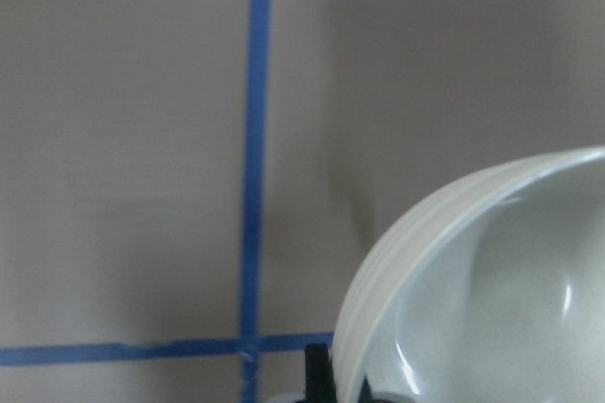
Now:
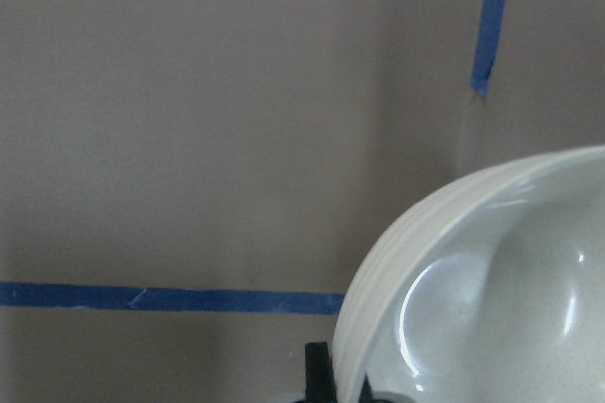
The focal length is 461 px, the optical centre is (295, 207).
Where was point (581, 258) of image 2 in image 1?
out of view
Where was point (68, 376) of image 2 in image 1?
hidden
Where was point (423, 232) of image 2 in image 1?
moved
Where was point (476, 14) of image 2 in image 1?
out of view
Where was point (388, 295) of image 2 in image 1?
moved
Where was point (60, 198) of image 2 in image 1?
hidden
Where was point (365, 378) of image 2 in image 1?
on the gripper
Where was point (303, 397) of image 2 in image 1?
on the gripper
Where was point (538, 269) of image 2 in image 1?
out of view
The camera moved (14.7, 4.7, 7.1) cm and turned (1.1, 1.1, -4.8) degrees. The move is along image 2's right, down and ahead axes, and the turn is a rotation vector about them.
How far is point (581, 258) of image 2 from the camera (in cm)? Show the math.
In image 1: out of view, so can't triangulate
Estimated depth ≈ 19.6 cm
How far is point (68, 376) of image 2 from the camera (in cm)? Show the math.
In image 1: hidden, so can't triangulate
Estimated depth ≈ 19.5 cm
